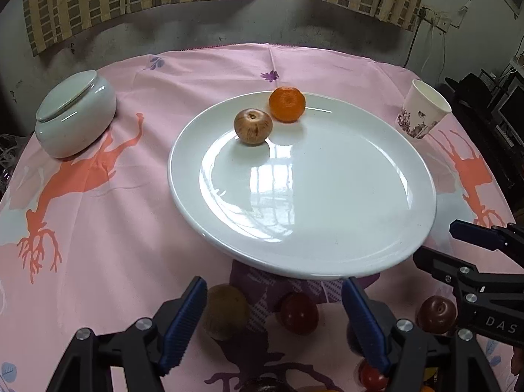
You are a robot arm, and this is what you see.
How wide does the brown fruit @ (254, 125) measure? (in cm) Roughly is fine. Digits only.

4

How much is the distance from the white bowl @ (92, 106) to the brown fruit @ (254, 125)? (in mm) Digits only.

218

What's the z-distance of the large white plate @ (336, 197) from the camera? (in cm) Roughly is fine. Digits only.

21

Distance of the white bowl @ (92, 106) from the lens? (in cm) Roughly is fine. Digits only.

20

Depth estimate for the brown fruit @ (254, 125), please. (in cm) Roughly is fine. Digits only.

21

